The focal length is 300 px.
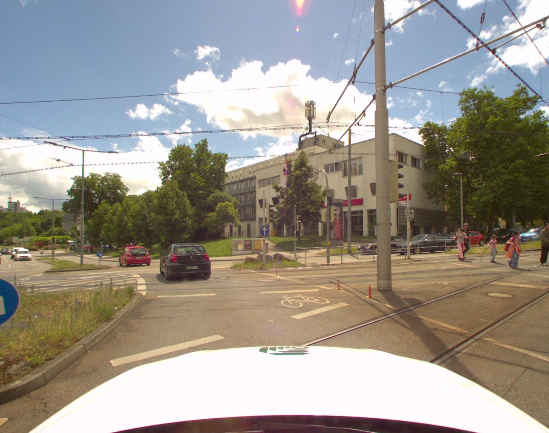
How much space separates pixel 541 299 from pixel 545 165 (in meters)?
34.1

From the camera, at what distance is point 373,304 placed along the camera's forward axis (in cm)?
654

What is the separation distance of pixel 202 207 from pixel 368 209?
27215mm

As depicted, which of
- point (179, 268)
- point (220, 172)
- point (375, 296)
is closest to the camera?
point (375, 296)

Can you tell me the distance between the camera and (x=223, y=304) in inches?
285

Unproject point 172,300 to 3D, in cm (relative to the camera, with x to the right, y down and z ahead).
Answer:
(-268, 220, 795)

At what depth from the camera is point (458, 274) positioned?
34.5 ft

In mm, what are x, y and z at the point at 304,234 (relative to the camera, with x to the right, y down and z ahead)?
(4606, 2746, 46682)

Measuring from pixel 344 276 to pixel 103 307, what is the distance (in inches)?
313

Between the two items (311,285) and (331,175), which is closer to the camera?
(311,285)

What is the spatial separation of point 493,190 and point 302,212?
813 inches

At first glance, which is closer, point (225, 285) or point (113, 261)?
point (225, 285)

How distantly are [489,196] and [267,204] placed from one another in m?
32.3

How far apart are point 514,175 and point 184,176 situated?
46.5 meters

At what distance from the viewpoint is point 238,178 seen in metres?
73.7

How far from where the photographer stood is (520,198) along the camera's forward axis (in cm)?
3159

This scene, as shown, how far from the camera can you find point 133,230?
42.6 meters

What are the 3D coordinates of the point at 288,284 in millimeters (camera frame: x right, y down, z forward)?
(426, 2188, 9800)

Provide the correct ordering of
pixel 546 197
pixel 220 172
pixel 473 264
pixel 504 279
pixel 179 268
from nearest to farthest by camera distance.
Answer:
1. pixel 504 279
2. pixel 179 268
3. pixel 473 264
4. pixel 546 197
5. pixel 220 172

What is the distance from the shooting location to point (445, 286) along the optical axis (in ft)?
27.2

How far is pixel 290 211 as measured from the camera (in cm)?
3327

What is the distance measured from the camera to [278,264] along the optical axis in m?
16.7

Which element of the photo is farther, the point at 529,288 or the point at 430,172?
the point at 430,172
